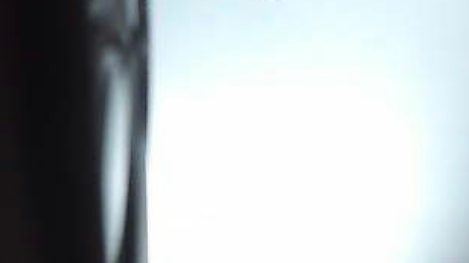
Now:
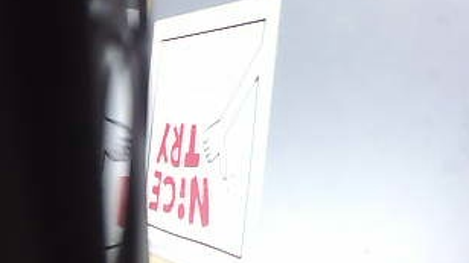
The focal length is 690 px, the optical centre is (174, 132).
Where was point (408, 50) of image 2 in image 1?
[233, 74]
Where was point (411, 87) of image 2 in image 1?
[236, 106]
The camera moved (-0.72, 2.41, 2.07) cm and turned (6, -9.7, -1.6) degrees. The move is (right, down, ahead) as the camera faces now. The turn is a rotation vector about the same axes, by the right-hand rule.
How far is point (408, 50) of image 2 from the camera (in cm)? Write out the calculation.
Same point in image 1: (233, 74)
Lens distortion: small
With the camera's turn undone = (233, 74) rotated by (-6, 9.7, 1.6) degrees = (354, 149)
Parallax in y = 149 - 50 = 99 px
Pixels from centre = 149 - 132 = 17 px
Depth = (focal length * move down - pixels from centre * move ahead) / parallax = (690 * 2.41 - 17 * 2.07) / 99 = (1662.9 - 35.19) / 99 = 1627.71 / 99 = 16.4 cm
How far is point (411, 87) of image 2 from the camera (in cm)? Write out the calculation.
Same point in image 1: (236, 106)
Lens distortion: small
With the camera's turn undone = (236, 106) rotated by (-6, 9.7, 1.6) degrees = (357, 182)
Parallax in y = 182 - 87 = 95 px
Pixels from centre = 182 - 132 = 50 px
Depth = (focal length * move down - pixels from centre * move ahead) / parallax = (690 * 2.41 - 50 * 2.07) / 95 = (1662.9 - 103.5) / 95 = 1559.4 / 95 = 16.4 cm
